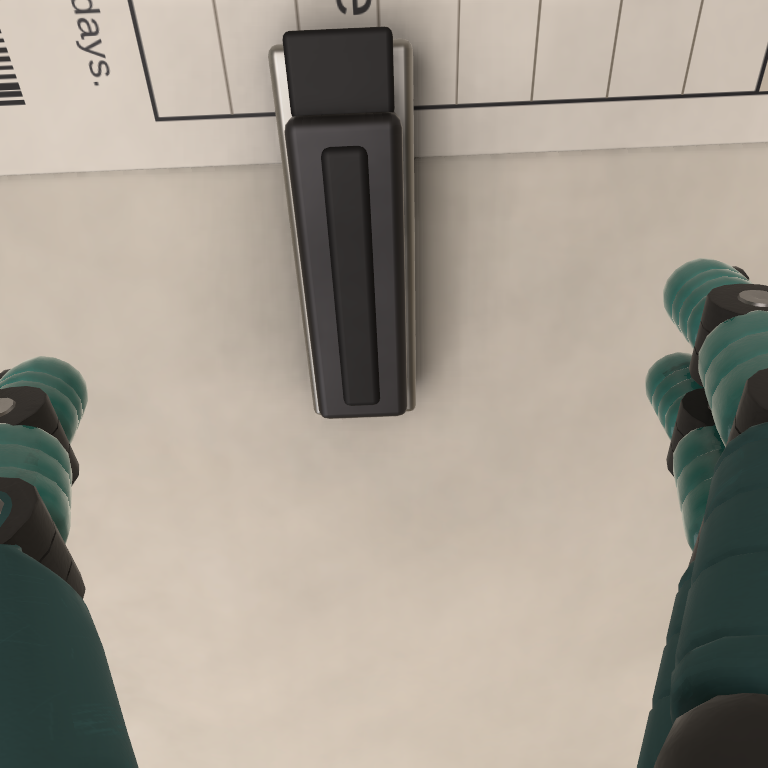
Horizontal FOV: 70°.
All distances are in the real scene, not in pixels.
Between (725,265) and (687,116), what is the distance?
0.326ft

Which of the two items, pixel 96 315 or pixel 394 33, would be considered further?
pixel 96 315

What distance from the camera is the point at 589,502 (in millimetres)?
276

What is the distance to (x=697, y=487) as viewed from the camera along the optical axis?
3.76 inches

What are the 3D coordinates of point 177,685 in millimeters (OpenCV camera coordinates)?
(-133, 194, 354)

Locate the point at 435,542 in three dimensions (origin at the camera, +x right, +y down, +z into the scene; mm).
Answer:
(27, 83, 289)

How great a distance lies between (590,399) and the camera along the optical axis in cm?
24.4

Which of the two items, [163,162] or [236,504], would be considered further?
[236,504]

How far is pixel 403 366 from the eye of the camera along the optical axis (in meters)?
0.198

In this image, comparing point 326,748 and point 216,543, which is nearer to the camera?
point 216,543

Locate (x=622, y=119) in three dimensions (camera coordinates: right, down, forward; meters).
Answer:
(0.079, -0.088, 0.184)

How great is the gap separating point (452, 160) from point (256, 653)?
301mm

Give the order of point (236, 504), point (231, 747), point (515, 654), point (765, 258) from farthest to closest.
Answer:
point (231, 747), point (515, 654), point (236, 504), point (765, 258)

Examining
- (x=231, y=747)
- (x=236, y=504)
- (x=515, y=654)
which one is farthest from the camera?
(x=231, y=747)

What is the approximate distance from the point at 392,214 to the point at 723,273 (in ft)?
0.302

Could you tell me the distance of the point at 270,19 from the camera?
168 millimetres

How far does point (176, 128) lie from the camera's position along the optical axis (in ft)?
0.601

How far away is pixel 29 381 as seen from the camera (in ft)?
0.374

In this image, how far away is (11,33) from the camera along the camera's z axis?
0.553 ft

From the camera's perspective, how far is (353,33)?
0.485 ft

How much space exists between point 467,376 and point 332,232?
9.6cm

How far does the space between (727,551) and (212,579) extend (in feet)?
0.960
